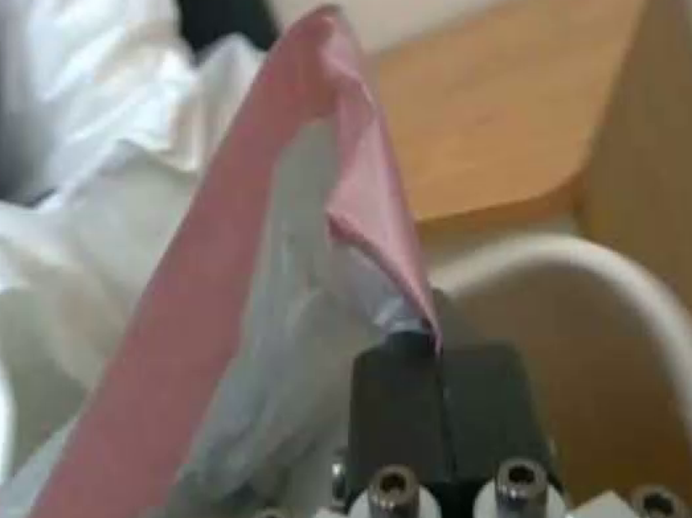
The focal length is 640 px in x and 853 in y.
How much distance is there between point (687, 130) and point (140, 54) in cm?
56.8

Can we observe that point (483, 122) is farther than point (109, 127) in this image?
No

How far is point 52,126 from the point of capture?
73.4cm

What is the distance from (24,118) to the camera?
745 mm

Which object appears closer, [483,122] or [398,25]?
[483,122]

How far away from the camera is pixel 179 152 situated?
708 mm

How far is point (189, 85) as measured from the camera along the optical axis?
0.731 meters

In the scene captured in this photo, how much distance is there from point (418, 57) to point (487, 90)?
0.187 metres

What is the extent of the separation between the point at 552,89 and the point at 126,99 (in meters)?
0.469

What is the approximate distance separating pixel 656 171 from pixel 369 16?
41.8cm

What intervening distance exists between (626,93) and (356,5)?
431mm

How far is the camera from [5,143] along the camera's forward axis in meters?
0.755

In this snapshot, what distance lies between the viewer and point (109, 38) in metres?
0.722

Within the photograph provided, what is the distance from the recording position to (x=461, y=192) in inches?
16.64

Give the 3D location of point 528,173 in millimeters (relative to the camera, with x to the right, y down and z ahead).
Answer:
(113, -39, 392)

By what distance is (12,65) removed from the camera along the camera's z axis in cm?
73.7

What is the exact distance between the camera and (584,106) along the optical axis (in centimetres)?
41.6

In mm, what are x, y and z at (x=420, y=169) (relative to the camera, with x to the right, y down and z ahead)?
(56, -50, 482)

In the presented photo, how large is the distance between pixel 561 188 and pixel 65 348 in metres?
0.332

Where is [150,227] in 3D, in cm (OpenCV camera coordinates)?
(-20.4, -2.4, 68.6)
